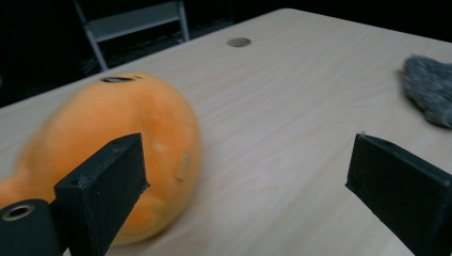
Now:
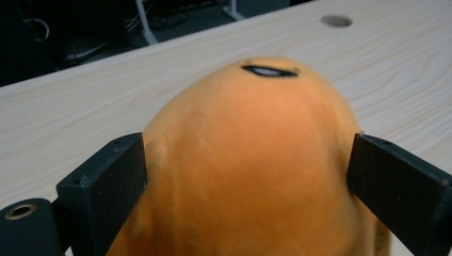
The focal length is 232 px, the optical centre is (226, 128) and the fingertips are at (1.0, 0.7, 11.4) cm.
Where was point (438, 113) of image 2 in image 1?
[297, 100]
